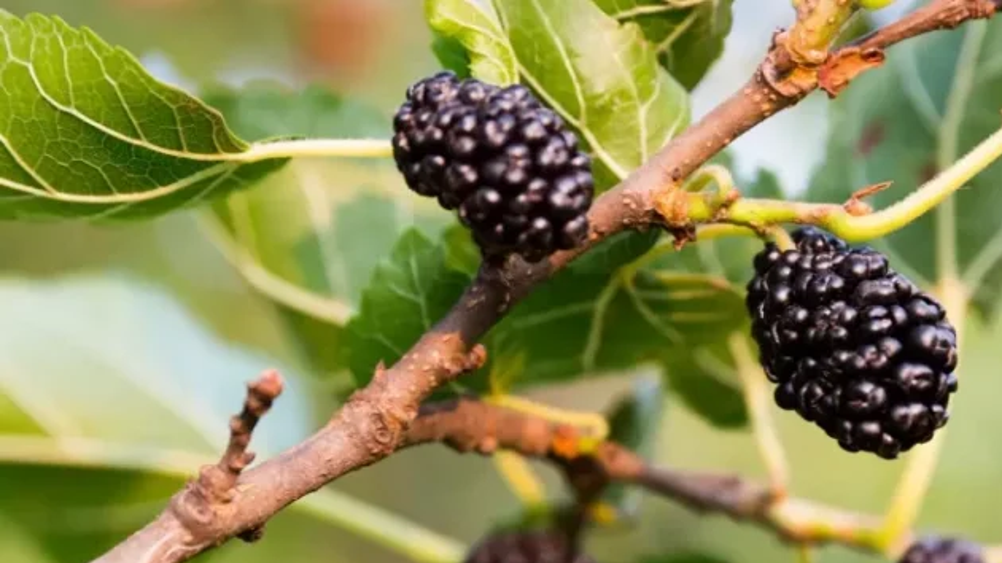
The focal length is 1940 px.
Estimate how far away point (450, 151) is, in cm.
15.2
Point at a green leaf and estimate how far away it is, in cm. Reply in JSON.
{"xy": [551, 317], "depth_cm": 18.8}
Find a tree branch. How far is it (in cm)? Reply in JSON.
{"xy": [632, 469], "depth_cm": 20.9}
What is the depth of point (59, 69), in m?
0.163
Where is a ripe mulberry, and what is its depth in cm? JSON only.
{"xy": [851, 344], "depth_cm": 15.5}
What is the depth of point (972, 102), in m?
0.208
